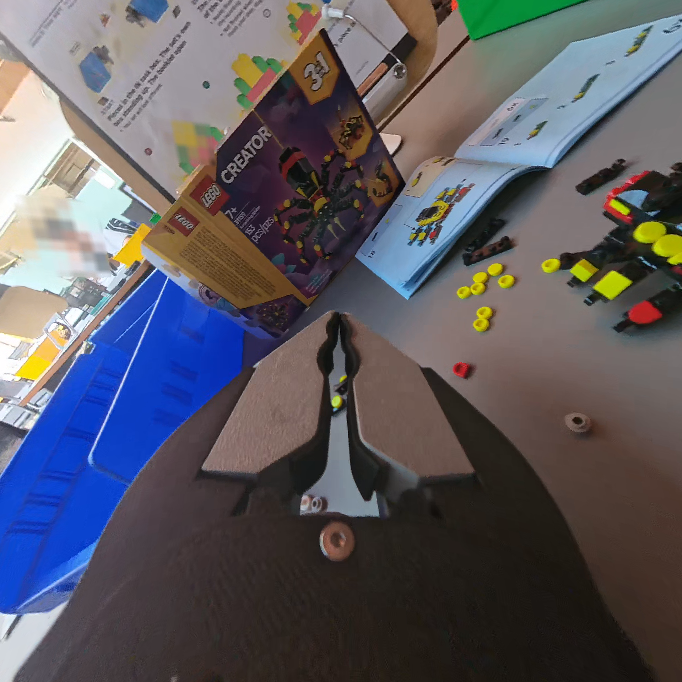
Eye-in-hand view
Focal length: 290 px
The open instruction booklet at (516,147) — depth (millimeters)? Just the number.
217
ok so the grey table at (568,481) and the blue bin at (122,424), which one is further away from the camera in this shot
blue bin
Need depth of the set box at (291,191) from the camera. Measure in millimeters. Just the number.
237
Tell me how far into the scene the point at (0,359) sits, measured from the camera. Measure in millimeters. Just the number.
3894
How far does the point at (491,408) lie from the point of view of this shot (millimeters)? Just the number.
141
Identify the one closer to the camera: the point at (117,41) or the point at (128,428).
point at (128,428)
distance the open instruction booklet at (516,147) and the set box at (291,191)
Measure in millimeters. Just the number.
177
